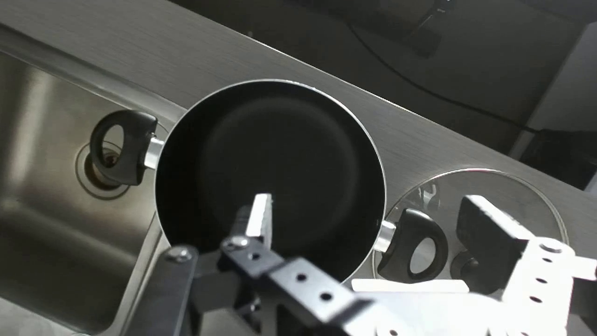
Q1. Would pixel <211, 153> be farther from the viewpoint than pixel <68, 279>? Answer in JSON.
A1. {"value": false}

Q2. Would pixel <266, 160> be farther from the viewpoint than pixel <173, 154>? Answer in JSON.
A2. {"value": true}

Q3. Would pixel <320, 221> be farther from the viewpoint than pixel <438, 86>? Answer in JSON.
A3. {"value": false}

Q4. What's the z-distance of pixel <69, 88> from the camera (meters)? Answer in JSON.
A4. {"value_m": 0.646}

